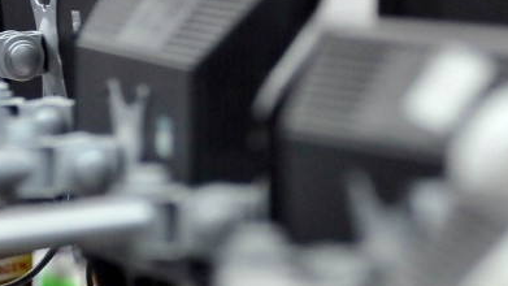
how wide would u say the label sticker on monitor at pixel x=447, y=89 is 5 cm
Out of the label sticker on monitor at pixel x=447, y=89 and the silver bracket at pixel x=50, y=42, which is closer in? the label sticker on monitor
